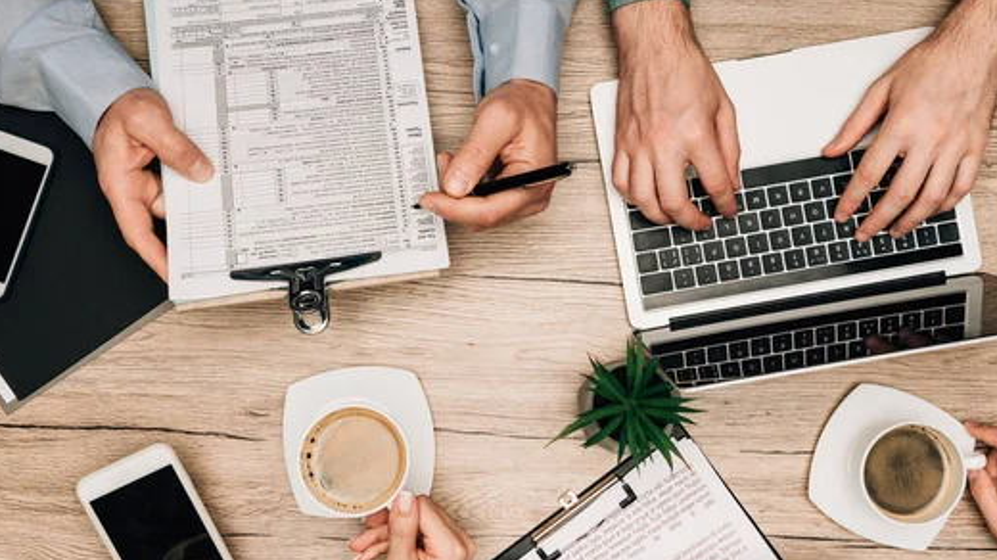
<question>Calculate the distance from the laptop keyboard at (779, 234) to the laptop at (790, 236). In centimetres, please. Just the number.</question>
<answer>0.9</answer>
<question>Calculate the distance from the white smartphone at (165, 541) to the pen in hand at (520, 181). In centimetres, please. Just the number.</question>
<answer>38.4</answer>
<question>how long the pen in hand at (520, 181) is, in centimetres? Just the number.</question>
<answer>11.9</answer>
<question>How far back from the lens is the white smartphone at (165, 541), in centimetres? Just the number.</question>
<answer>101.3</answer>
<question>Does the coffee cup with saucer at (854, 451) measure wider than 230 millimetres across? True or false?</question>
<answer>false</answer>
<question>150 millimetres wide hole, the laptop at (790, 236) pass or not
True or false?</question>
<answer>false</answer>
